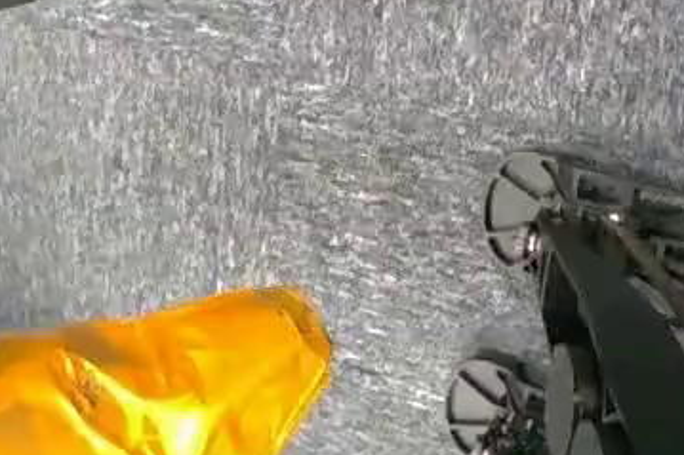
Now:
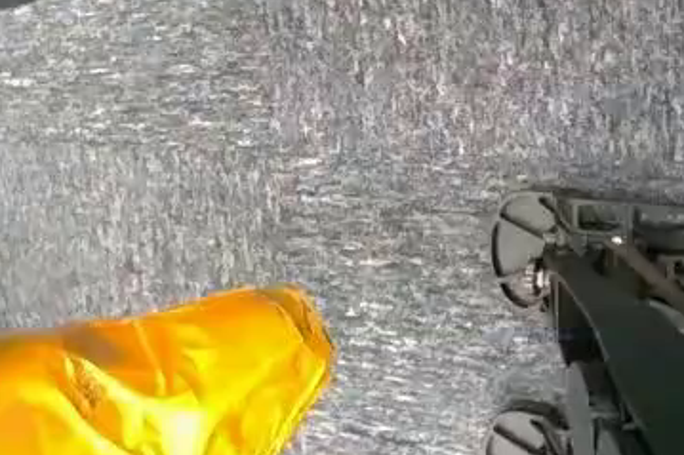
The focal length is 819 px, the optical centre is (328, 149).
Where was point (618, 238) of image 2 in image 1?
[616, 215]
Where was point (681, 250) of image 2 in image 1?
[674, 234]
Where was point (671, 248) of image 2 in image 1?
[665, 231]
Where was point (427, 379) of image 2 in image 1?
[401, 316]
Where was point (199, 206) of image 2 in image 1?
[195, 114]
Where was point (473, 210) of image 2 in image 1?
[473, 161]
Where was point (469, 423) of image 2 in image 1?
[435, 364]
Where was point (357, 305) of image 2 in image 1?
[342, 235]
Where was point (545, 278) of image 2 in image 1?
[537, 244]
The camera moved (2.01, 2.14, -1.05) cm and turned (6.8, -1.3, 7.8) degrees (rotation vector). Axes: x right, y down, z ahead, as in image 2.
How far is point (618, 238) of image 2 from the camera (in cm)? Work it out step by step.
Same point in image 1: (616, 215)
Lens distortion: small
Without the rotation = (616, 215) rotated by (-6.8, 1.3, -7.8) degrees = (654, 273)
Parallax in x = 654 − 618 = 36 px
Pixels from centre = 654 − 328 = 326 px
Depth = (focal length × move right − pixels from centre × move ahead) / parallax = (819 × 2.01 − 326 × (-1.05)) / 36 = (1646.19 − (-342.3)) / 36 = 1988.49 / 36 = 55.2 cm
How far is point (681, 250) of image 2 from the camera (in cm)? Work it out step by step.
Same point in image 1: (674, 234)
Lens distortion: small
Without the rotation = (674, 234) rotated by (-6.8, 1.3, -7.8) degrees = (717, 284)
Parallax in x = 717 − 681 = 36 px
Pixels from centre = 717 − 328 = 389 px
Depth = (focal length × move right − pixels from centre × move ahead) / parallax = (819 × 2.01 − 389 × (-1.05)) / 36 = (1646.19 − (-408.45)) / 36 = 2054.64 / 36 = 57.1 cm
